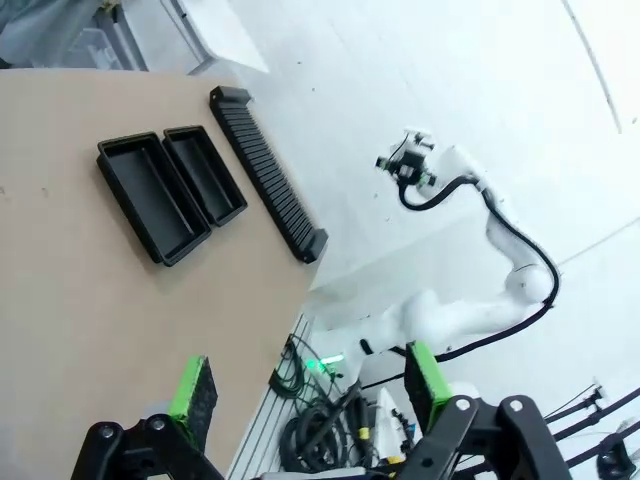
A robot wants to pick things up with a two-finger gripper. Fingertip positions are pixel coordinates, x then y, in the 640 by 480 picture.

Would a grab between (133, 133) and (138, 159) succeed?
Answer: Yes

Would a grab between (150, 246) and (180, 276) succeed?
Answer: No

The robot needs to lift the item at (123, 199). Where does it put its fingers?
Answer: [[126, 243], [143, 213]]

